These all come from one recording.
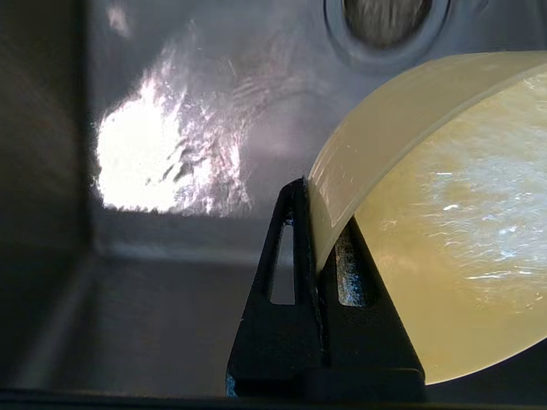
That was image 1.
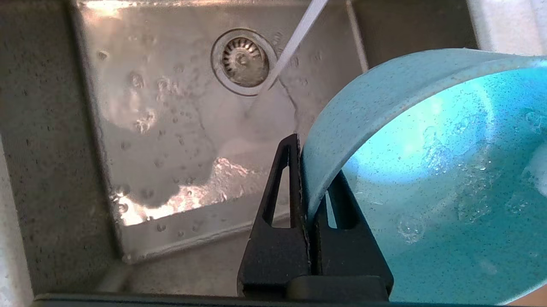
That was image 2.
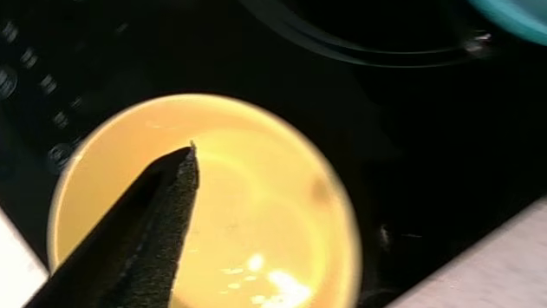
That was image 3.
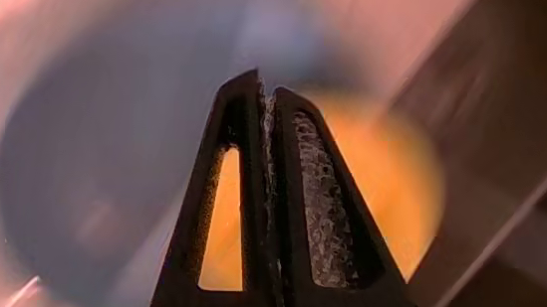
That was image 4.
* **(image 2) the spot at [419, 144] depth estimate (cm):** 15.6
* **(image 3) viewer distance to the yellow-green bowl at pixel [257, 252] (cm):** 27.3
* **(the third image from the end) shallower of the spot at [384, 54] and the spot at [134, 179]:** spot at [134, 179]
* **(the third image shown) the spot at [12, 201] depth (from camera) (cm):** 31.2
